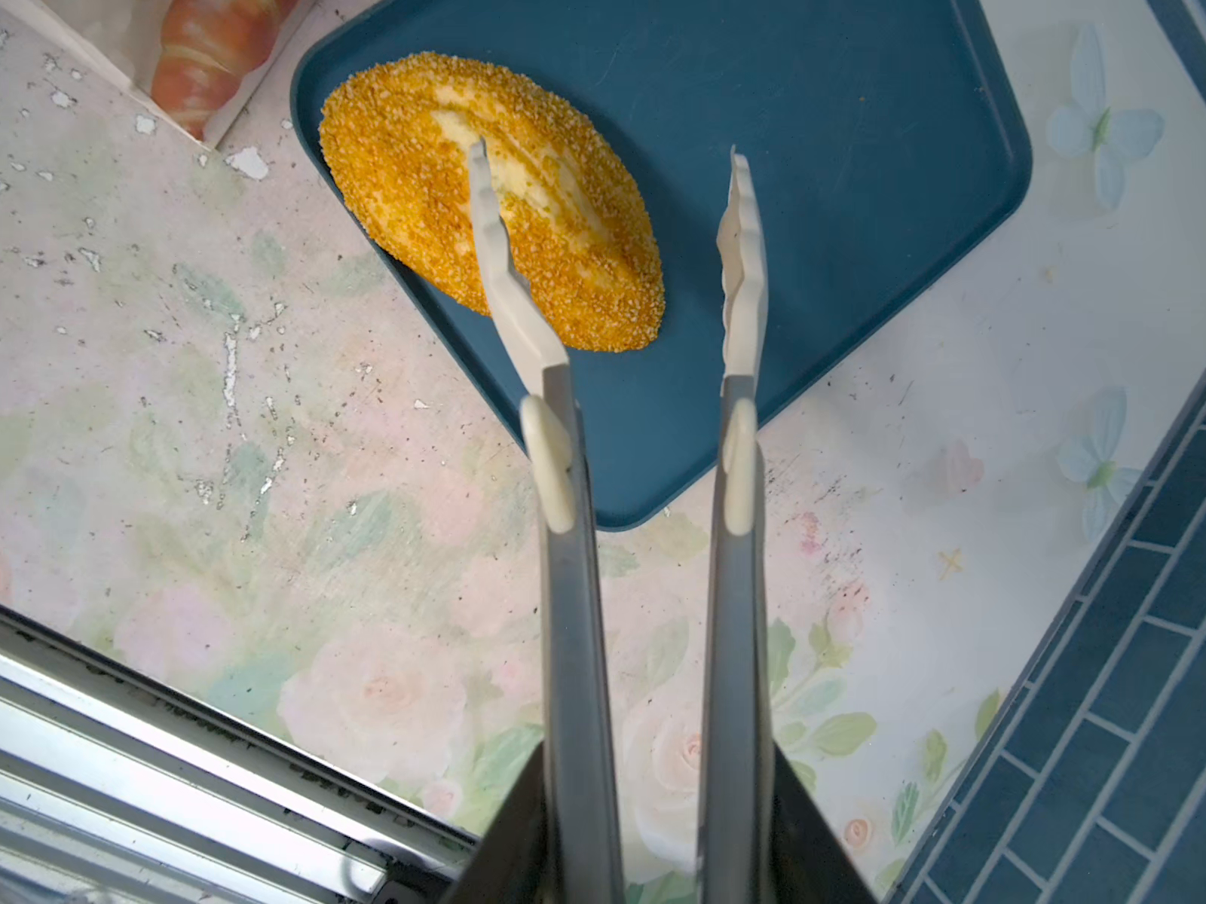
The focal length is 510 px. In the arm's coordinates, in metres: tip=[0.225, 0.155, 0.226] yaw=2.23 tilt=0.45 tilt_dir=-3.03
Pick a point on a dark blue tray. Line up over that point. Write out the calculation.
Dark blue tray: at (864, 105)
Where the gripper would land: (643, 765)
Offset right in the image ≈ 0.192 m
Offset up in the image ≈ 0.243 m
Image right, in the arm's axes = (cos(yaw), sin(yaw)) = (cos(2.23), sin(2.23)) = (-0.612, 0.790)
Image up, in the arm's axes = (-sin(yaw), cos(yaw)) = (-0.790, -0.612)
Move = offset right × image right + offset up × image up = 0.192 × (-0.612, 0.790) + 0.243 × (-0.790, -0.612) = (-0.309, 0.003) m
Target = tip + move = (0.225, 0.155) + (-0.309, 0.003) = (-0.084, 0.158) m
Length of the move = √((-0.309)² + 0.003²) = 0.309 m
Lined up already (within 0.02 m)? 0.309 ≥ 0.02, so no
